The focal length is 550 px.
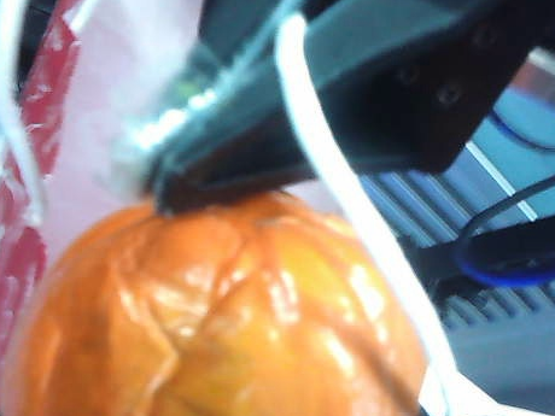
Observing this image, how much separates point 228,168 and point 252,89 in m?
0.014

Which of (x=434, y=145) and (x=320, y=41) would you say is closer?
(x=320, y=41)

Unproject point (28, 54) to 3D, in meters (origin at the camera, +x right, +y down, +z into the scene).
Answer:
(-0.206, -0.127, 0.445)

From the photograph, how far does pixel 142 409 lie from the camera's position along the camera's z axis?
69 millimetres

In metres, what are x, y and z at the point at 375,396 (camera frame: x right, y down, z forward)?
(0.014, 0.027, 0.080)

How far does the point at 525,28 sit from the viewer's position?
0.104m

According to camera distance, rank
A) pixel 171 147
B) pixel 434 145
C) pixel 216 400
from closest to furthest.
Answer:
pixel 216 400
pixel 171 147
pixel 434 145

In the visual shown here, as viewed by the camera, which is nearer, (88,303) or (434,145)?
(88,303)

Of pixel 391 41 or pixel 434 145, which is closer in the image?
pixel 391 41

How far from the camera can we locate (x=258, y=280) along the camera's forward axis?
0.080 meters

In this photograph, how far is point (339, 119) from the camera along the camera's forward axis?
12.3 cm

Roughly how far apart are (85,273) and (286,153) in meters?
0.039

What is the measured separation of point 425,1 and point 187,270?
0.191 feet

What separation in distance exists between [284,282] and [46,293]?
3.8 cm

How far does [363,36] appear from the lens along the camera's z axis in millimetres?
90

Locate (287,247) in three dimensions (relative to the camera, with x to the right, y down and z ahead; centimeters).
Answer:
(0.2, 0.6, 8.7)

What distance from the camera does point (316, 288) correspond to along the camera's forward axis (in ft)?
0.268

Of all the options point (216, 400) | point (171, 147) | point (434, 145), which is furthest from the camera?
point (434, 145)

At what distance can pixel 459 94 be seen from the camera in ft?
0.386

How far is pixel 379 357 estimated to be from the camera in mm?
83

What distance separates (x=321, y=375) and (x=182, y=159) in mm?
40

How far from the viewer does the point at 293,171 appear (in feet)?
0.331

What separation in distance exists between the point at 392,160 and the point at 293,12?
44 millimetres
